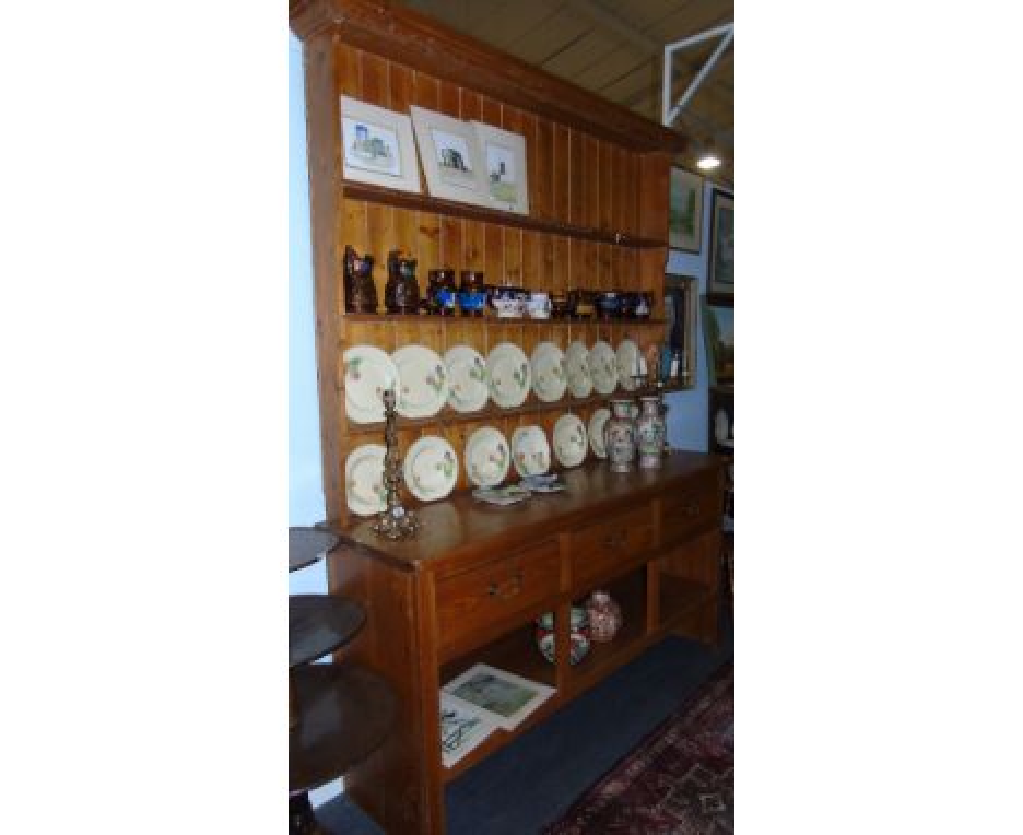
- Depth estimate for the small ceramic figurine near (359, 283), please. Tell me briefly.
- Maybe 212cm.
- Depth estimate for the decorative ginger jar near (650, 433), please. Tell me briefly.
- Maybe 289cm.
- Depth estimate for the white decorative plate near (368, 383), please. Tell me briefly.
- Maybe 223cm.
